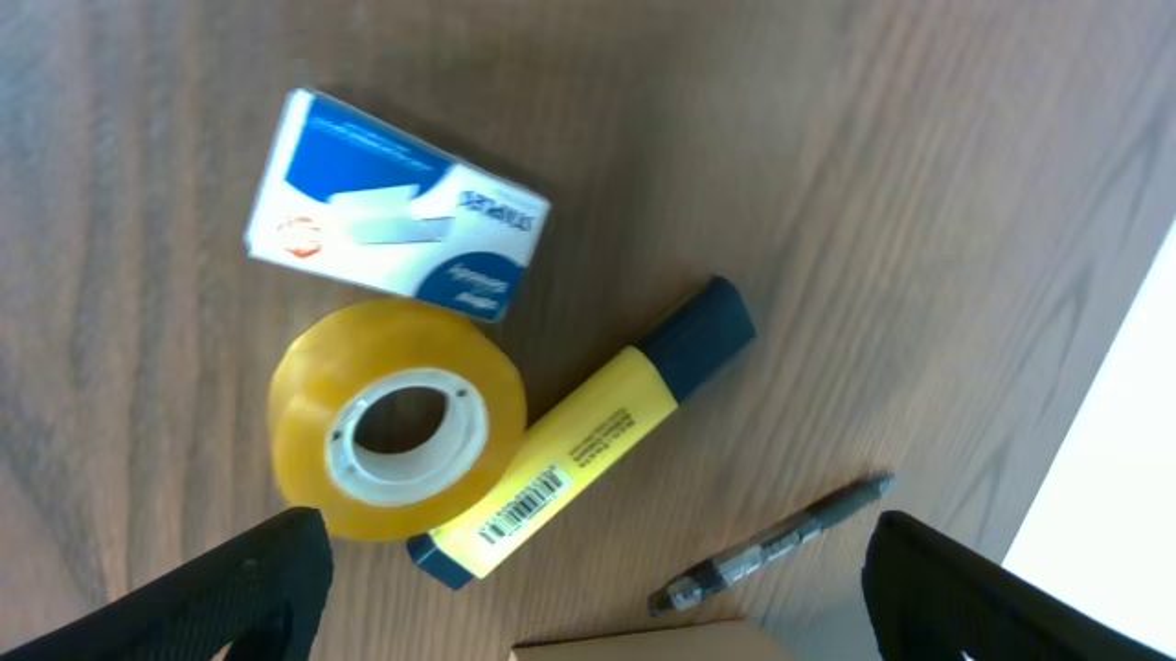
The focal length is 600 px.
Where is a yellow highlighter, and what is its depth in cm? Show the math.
Pixel: (581, 437)
Edges: (428, 571), (740, 297)
Apparent span = √((740 − 428)² + (571 − 297)²) = 415 px
Real span ≈ 11.4 cm
Depth = focal length × real span ÷ apparent span = 600 × 11.4 ÷ 415 = 16.5 cm
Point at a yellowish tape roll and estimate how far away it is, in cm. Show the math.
Pixel: (394, 346)
Edges: (270, 432), (524, 404)
Apparent span = √((524 − 270)² + (432 − 404)²) = 256 px
Real span ≈ 5.4 cm
Depth = focal length × real span ÷ apparent span = 600 × 5.4 ÷ 256 = 12.7 cm
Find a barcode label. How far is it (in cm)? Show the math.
Pixel: (548, 485)
Edges: (486, 539), (564, 472)
Apparent span = √((564 − 486)² + (539 − 472)²) = 103 px
Real span ≈ 2.7 cm
Depth = focal length × real span ÷ apparent span = 600 × 2.7 ÷ 103 = 15.7 cm
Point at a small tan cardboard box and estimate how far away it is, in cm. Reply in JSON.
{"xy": [712, 636], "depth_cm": 25.8}
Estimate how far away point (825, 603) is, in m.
0.32
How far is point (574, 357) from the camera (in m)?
0.17
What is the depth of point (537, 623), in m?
0.21
